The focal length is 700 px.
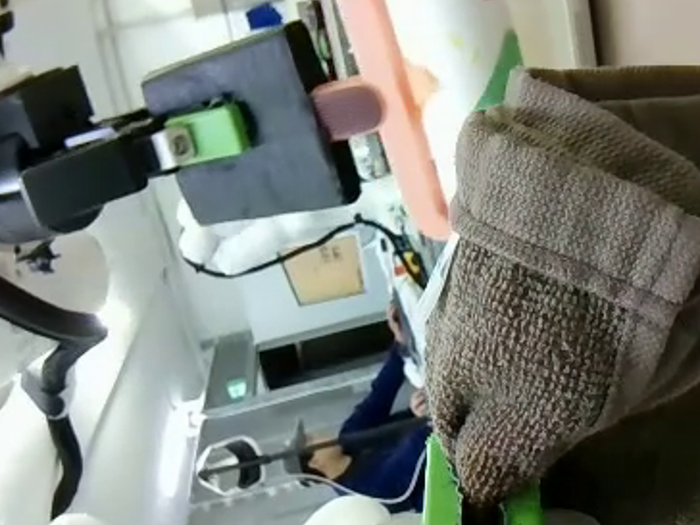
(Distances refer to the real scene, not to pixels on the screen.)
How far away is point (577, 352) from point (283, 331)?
18.279ft

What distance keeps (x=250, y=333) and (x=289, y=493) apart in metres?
1.586

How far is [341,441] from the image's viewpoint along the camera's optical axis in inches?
107.04

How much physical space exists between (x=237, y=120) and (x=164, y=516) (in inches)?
166.65

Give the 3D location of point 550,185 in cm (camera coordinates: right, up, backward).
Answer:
(3.1, 1.2, -10.7)

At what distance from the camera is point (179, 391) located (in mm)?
5072

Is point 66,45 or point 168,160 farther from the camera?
point 66,45

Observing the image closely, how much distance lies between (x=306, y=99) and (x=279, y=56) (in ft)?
0.073

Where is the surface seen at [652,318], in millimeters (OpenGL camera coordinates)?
(47, -9, -103)

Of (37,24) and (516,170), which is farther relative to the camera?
(37,24)

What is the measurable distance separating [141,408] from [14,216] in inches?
165.13

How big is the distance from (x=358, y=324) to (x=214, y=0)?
2.757m

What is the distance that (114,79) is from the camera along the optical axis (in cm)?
521.3

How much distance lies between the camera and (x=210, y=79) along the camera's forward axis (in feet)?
1.032

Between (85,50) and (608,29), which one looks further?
(85,50)

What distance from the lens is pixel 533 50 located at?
29.1 cm

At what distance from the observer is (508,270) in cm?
11.2

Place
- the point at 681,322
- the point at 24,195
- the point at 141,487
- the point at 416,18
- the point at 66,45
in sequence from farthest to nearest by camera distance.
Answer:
the point at 66,45
the point at 141,487
the point at 24,195
the point at 416,18
the point at 681,322

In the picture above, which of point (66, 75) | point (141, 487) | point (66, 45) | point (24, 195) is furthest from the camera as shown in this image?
point (66, 45)

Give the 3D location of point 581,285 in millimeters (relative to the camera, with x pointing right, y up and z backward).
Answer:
(36, -4, -106)

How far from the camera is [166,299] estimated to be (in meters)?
5.383

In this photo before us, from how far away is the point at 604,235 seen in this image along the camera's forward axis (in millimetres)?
104

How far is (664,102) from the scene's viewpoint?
12.6 cm
